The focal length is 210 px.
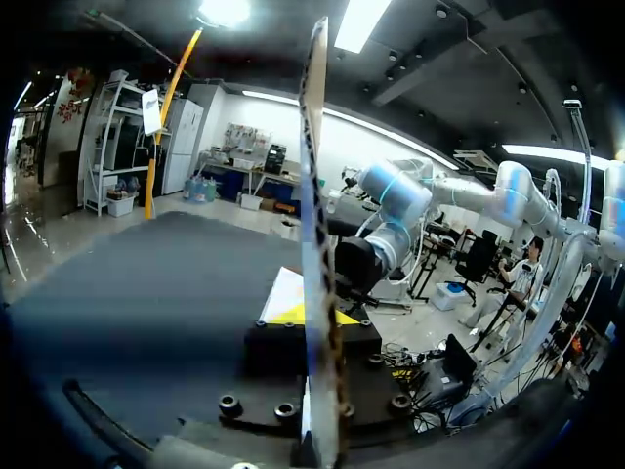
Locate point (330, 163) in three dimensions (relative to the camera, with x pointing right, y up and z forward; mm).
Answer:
(386, 1545, 4695)

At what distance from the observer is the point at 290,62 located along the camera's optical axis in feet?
10.688

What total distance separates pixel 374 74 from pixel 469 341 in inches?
174.10

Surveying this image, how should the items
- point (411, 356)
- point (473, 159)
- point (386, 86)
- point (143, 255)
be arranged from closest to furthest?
point (143, 255)
point (411, 356)
point (386, 86)
point (473, 159)

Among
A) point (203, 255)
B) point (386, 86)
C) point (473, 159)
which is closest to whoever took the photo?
point (203, 255)

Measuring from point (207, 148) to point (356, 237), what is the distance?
200.29 inches

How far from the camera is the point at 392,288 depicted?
179.3 centimetres

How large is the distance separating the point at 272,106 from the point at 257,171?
181.0cm

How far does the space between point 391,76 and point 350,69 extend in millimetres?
864

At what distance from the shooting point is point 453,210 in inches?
197.80

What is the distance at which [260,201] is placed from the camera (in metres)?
4.032

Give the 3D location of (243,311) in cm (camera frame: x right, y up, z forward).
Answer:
(-12.4, -14.4, 32.8)

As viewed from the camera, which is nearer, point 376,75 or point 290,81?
point 376,75

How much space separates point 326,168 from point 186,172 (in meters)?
3.230

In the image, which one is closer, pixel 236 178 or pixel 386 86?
pixel 386 86

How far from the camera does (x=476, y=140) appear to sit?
351.2cm

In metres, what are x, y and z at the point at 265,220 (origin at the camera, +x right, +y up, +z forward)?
(-0.868, 0.156, 3.585)

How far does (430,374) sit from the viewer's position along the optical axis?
2.397ft

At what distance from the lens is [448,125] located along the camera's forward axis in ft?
12.278

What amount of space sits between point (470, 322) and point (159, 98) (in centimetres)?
562.0

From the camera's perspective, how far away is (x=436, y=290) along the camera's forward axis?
2140 millimetres

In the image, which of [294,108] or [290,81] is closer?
[290,81]

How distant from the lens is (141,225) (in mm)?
470
